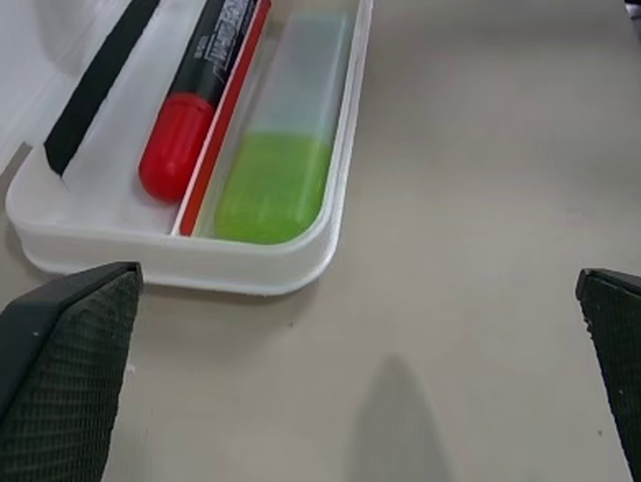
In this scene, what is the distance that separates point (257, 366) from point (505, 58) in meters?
0.149

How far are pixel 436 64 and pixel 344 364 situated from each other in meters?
0.126

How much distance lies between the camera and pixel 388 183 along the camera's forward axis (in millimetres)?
189

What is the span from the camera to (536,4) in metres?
0.258

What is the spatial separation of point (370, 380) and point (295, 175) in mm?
55

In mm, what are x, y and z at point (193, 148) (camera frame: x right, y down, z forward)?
(-34, -24, 173)

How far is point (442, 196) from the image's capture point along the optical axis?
185mm

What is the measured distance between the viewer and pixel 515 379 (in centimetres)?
14.4

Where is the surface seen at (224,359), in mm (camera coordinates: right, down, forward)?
(-22, 28, 150)

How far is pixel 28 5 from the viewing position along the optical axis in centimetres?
17.6

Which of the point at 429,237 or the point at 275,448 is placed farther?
the point at 429,237

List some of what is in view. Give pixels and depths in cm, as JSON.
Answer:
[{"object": "lime-green marker", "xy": [276, 130], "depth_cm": 17.8}, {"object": "red marker", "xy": [202, 58], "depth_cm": 19.2}]

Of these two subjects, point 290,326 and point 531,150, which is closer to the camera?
point 290,326

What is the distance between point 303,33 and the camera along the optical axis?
0.216 meters

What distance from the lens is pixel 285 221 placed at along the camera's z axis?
0.155 m

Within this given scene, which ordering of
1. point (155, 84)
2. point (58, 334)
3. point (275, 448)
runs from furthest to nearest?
point (155, 84) → point (275, 448) → point (58, 334)

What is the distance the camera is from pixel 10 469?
0.060 meters
